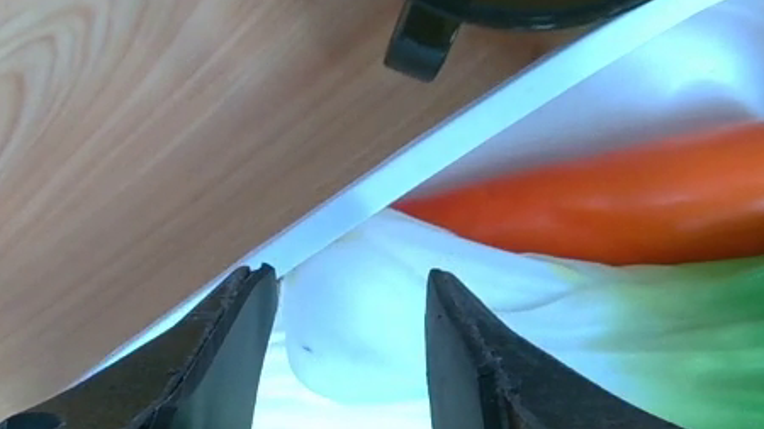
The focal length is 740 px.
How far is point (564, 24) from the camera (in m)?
0.162
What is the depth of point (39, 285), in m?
0.293
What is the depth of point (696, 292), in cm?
19.3
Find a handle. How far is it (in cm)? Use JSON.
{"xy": [423, 34], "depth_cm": 17.6}
